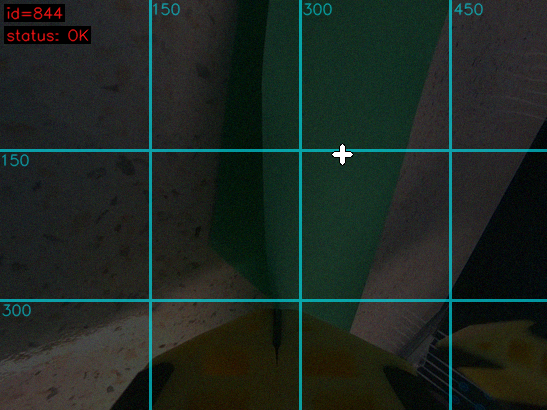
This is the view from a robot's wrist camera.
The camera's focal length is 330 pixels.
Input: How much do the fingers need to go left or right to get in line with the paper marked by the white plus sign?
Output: Right 2.2 centimeters
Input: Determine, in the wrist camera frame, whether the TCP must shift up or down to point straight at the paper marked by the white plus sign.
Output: Up
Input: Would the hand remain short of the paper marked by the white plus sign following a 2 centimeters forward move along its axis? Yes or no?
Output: Yes
